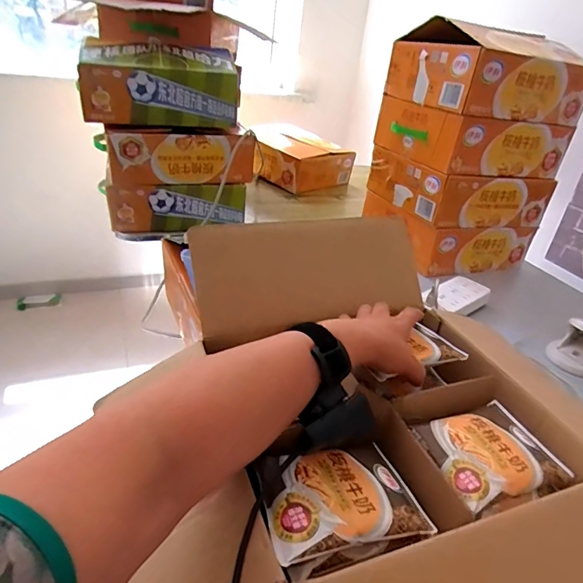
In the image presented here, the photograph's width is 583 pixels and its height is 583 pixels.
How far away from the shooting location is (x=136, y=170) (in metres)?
0.913

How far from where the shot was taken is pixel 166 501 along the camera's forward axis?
0.258 meters

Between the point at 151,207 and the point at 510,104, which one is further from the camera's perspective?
the point at 151,207

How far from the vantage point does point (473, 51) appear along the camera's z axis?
74.5 centimetres

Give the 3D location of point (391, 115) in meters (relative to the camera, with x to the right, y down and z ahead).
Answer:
(0.215, -0.379, 0.954)

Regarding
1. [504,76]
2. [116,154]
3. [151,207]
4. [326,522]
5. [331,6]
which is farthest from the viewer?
[331,6]

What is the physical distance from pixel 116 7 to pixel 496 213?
0.916 metres

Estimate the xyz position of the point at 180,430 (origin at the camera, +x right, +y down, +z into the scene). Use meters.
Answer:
(-0.067, 0.084, 0.267)

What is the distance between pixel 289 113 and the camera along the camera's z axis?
190.5 centimetres

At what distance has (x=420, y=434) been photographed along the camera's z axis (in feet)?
1.408

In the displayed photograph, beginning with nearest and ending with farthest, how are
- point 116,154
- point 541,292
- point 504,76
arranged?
point 504,76 < point 116,154 < point 541,292

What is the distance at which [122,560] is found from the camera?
0.776ft

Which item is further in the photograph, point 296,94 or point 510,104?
point 296,94

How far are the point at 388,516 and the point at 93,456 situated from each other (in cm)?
22.6

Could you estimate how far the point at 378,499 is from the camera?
0.359m

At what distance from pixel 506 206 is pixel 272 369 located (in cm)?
80.2

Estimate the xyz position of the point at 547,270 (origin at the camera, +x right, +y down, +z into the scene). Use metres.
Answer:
(0.744, -0.062, 1.288)

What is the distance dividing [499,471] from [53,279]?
2.329 metres

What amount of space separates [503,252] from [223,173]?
65.4 centimetres

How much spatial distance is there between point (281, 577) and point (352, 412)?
134 mm

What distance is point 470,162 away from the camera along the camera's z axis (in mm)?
852

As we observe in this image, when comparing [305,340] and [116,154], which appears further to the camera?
[116,154]

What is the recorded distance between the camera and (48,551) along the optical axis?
191 millimetres
